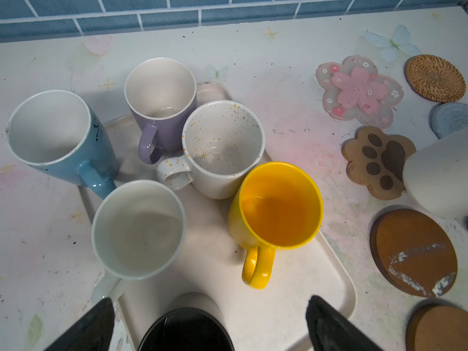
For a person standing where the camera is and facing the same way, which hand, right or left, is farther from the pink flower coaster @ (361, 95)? left
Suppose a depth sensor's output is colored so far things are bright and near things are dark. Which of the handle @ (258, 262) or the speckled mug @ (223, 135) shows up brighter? the speckled mug
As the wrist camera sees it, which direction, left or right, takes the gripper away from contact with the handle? left
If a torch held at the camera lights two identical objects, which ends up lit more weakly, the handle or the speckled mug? the speckled mug
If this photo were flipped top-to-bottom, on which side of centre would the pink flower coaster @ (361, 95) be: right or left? right
